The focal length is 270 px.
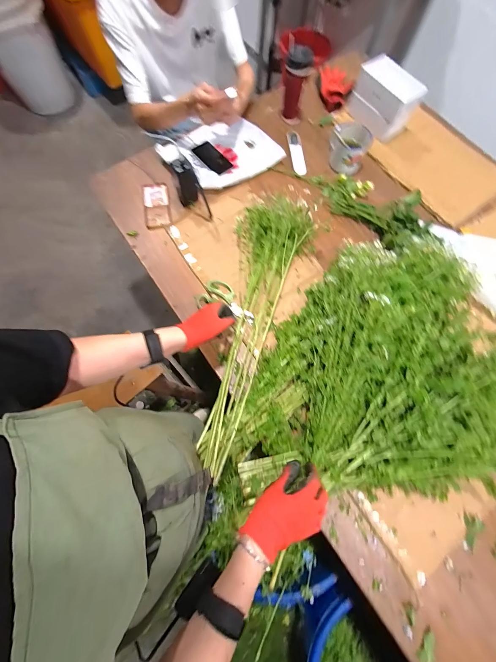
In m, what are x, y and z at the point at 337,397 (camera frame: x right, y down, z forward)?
(0.190, 0.141, 0.565)

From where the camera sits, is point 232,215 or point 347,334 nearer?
point 347,334

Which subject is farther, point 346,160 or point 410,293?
point 346,160

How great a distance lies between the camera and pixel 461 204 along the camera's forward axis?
88.8 cm

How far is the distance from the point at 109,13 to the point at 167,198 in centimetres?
53.5

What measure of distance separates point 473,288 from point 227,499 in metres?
0.878

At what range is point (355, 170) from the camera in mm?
908

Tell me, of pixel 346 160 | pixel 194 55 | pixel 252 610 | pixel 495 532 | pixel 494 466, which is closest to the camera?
pixel 494 466

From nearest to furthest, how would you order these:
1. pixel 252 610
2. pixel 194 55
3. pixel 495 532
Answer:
1. pixel 495 532
2. pixel 252 610
3. pixel 194 55

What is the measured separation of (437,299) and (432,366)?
0.494 feet

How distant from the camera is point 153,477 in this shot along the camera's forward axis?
39.9cm

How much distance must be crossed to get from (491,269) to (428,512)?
627 mm

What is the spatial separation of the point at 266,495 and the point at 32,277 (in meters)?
1.831

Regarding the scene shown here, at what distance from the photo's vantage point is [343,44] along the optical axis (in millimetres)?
1646

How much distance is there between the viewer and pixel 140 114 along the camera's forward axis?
89.5 cm

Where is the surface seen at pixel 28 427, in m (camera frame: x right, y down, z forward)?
(-0.203, 0.089, 0.245)

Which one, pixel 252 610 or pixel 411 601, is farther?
pixel 252 610

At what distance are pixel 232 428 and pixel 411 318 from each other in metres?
0.489

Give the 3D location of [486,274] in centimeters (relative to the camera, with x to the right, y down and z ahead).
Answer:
(62.4, -14.8, 69.7)

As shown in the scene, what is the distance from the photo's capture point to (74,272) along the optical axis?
1.614 meters

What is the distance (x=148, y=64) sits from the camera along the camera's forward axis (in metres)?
0.945

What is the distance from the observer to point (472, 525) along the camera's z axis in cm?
57.3

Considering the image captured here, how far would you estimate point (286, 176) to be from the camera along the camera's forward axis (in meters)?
0.887
